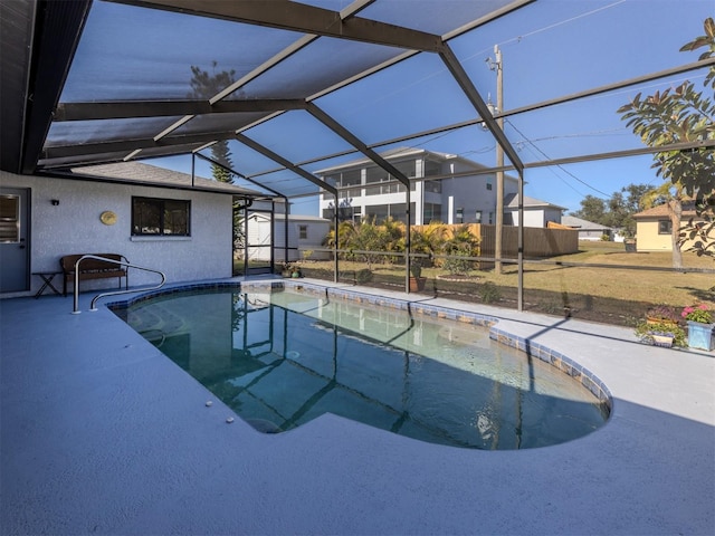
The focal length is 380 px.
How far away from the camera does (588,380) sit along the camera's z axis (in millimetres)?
3984

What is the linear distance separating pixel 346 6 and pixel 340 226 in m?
8.11

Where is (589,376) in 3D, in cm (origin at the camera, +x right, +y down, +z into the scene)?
(239, 113, 397)

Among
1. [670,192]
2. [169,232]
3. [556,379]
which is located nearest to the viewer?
[556,379]

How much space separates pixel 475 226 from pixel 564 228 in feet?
6.06

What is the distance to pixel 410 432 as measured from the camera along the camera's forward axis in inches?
131

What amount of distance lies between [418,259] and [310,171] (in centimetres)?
374

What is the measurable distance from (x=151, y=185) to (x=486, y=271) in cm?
823

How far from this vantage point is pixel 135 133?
6.14 metres

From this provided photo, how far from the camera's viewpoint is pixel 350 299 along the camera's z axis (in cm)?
920

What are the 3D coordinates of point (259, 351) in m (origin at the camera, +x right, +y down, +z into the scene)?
(-1.46, 1.24, 5.73)

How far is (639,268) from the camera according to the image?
5598mm

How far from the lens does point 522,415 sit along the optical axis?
362cm

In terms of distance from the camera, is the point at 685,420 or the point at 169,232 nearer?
the point at 685,420

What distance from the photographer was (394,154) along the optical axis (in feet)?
27.5

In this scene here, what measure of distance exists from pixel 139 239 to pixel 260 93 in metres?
6.18

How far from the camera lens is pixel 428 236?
9.52 m

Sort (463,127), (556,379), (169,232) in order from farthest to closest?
(169,232) → (463,127) → (556,379)

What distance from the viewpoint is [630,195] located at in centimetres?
575

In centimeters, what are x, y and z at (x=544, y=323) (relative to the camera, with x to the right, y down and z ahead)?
(302, 89, 620)

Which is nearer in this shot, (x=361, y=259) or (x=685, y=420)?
(x=685, y=420)

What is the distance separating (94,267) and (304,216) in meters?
9.07

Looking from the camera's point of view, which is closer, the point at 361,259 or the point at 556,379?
the point at 556,379
